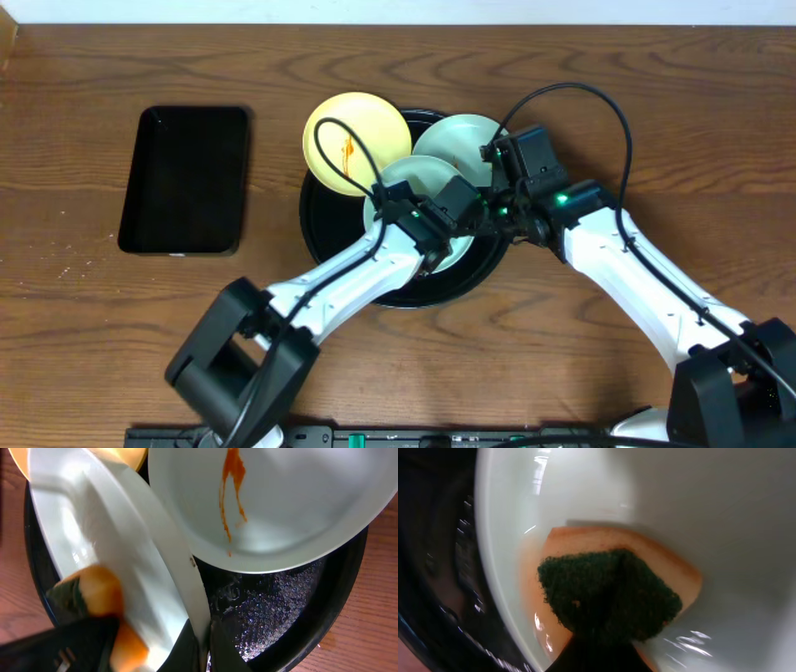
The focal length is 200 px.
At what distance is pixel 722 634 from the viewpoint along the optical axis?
161mm

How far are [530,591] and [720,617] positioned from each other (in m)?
0.149

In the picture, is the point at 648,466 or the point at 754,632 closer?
the point at 648,466

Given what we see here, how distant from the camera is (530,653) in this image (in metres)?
0.151

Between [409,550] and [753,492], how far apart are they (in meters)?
0.231

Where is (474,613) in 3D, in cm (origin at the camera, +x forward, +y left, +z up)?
(13.6, 8.4, -3.6)

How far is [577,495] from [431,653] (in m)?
0.141

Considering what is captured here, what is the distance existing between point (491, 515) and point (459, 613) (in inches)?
2.75

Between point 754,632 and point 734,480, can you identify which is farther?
point 754,632

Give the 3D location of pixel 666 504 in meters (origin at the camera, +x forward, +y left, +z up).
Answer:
(0.143, -0.048, 0.039)

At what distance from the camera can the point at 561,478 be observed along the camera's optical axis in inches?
5.36

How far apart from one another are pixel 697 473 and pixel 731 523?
0.043 metres

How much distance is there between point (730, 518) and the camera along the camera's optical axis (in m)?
0.141

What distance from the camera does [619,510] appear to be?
14.3 cm

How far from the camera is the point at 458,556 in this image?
0.132m

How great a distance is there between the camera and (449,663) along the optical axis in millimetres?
132

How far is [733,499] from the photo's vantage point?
0.138 metres

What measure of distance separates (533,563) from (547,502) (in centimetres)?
4.4

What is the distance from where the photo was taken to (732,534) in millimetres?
144

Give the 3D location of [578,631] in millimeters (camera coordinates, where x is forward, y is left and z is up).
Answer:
(71, 7, -25)
